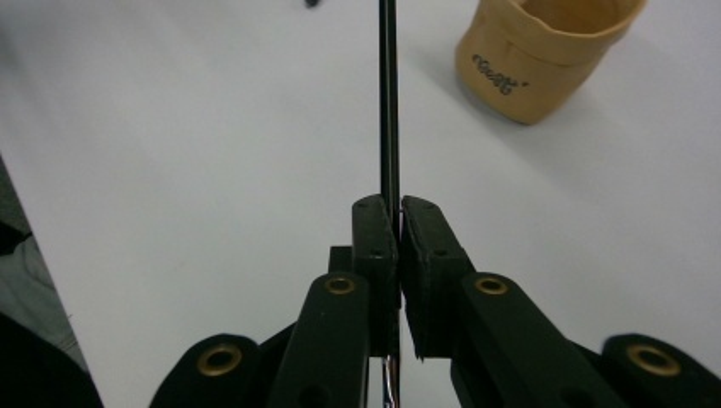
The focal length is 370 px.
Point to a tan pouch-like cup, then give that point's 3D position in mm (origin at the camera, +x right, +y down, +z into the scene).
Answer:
(545, 53), at (95, -77, 189)

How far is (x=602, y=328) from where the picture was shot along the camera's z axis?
0.20 metres

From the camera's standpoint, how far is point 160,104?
0.28m

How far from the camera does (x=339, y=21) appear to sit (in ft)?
0.96

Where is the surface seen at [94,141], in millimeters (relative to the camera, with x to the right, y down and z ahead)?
(-193, -45, 267)

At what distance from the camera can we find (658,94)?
0.808 ft

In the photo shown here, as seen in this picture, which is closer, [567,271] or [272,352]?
[272,352]

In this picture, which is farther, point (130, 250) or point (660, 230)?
point (130, 250)

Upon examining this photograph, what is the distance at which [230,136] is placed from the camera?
0.853 feet

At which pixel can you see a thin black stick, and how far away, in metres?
[388,94], 0.093 metres

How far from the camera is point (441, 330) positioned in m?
0.08

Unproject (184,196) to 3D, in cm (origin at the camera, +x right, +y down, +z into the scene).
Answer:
(-11.6, -0.5, 24.5)

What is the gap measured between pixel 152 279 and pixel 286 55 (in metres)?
0.18

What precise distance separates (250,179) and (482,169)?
0.15 metres

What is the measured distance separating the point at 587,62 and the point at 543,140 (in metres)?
0.06

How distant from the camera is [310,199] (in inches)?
9.36

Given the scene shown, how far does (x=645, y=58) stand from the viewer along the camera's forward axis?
0.845 ft

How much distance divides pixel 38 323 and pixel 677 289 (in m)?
0.47

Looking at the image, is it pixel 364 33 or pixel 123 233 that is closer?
pixel 123 233
